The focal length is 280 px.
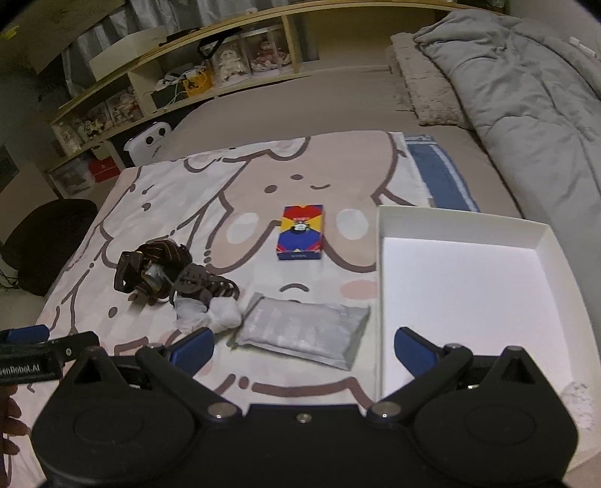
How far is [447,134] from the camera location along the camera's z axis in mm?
559

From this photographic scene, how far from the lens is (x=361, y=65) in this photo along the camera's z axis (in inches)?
33.61

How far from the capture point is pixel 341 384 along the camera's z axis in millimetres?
261

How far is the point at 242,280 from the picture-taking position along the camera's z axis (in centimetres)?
36.8

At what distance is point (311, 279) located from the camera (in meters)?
0.355

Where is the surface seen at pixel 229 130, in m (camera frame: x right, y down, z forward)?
(-0.218, -0.363, 0.700)

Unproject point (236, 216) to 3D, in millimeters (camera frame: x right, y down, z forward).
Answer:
(-115, -72, 445)

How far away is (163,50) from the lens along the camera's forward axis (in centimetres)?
75.6

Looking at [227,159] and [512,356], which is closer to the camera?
[512,356]

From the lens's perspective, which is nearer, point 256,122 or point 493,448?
point 493,448

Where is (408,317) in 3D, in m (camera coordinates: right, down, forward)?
(0.109, 0.061, 0.285)

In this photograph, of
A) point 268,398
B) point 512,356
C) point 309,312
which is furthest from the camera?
point 309,312

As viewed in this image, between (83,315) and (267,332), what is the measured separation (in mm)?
339

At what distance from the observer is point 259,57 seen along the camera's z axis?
898 millimetres

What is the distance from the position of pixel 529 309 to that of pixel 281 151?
1.707 ft

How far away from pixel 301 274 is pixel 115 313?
30.0 cm

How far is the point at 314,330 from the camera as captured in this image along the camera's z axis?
291 millimetres

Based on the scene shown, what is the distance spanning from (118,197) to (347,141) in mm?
547

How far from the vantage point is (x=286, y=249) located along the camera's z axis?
1.218 ft

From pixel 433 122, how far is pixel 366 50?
0.694 m

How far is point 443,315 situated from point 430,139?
0.430 meters

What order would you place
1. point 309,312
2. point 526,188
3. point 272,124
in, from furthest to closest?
point 272,124
point 526,188
point 309,312

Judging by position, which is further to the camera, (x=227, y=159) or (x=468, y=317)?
(x=227, y=159)
